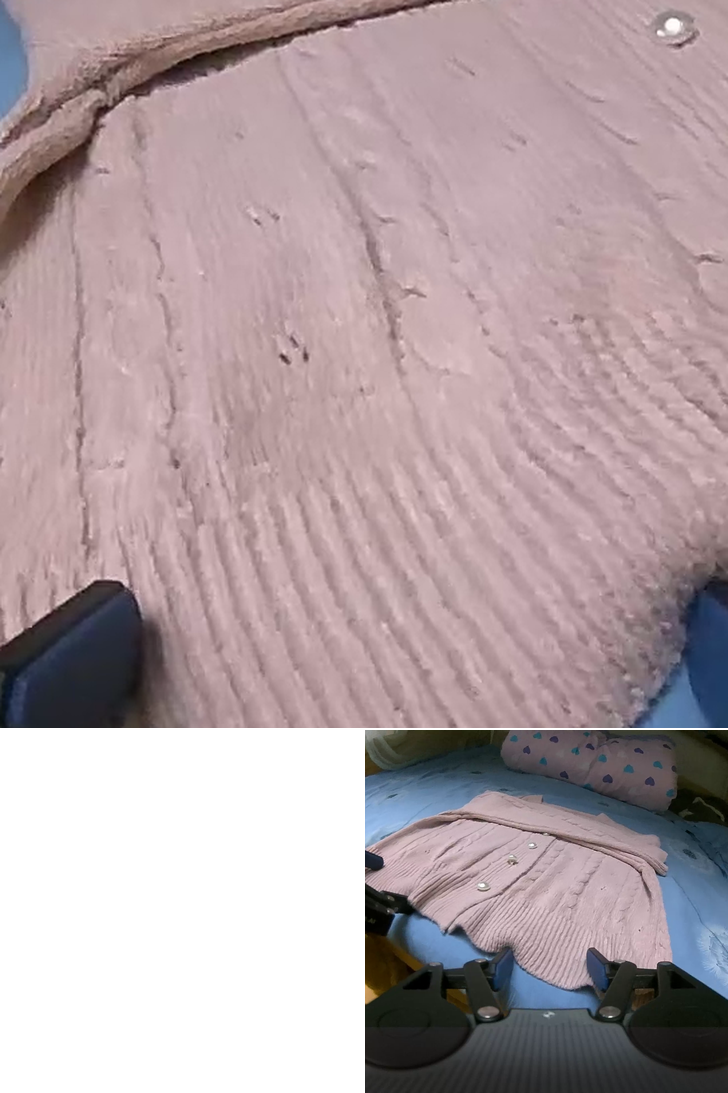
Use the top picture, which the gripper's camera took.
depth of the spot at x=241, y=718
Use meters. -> about 0.15 m
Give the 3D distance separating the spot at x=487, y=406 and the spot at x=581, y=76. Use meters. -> about 0.13 m
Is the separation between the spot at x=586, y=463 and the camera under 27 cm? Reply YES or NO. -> YES
